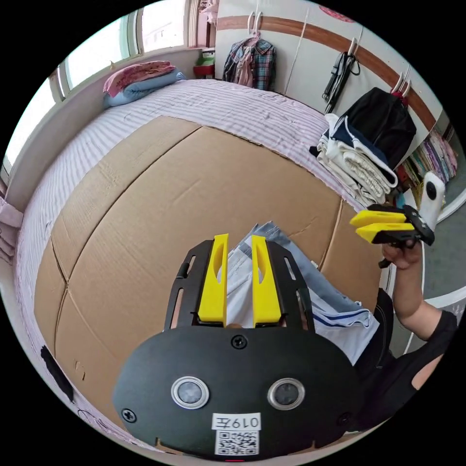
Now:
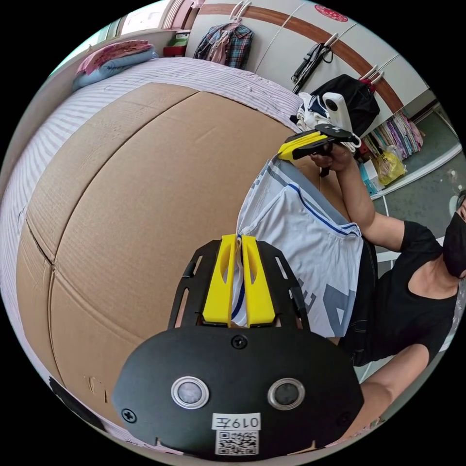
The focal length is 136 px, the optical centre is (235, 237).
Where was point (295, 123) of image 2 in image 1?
[316, 157]
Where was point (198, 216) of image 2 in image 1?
[157, 290]
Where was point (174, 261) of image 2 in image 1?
[137, 320]
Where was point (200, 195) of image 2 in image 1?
[163, 269]
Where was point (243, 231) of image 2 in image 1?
hidden
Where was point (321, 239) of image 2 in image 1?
hidden
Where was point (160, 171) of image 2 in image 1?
[137, 237]
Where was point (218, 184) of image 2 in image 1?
[181, 259]
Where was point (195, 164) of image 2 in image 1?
[166, 233]
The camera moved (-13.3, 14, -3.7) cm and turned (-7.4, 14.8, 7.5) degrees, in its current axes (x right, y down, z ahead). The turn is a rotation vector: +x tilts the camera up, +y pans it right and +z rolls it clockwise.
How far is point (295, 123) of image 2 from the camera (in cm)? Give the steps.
Same point in image 1: (316, 157)
Lens distortion: too large to triangulate
Depth by eye ~ 48.7 cm
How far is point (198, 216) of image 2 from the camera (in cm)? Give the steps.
Same point in image 1: (157, 290)
Lens distortion: too large to triangulate
Depth by eye ~ 24.3 cm
